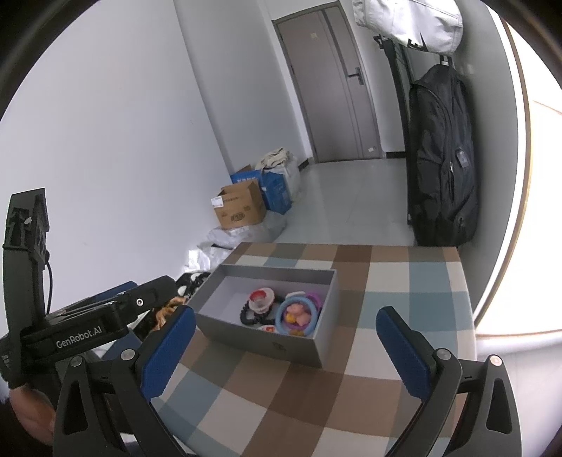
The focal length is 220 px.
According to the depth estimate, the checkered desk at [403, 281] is 275 mm from the camera.
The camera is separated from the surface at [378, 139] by 2042 mm.
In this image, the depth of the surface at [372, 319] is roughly 243 mm.
